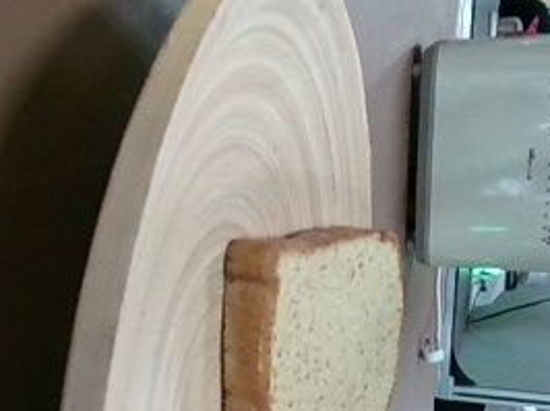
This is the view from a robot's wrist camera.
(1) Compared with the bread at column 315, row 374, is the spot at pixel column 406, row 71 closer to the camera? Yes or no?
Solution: no
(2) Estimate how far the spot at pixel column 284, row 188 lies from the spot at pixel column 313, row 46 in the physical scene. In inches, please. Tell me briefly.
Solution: Roughly 2.0 inches in a straight line.
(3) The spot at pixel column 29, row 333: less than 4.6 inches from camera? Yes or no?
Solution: no
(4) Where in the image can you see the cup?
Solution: This photo doesn't show any cup.
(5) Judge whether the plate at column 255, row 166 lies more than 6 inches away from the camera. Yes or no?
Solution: yes
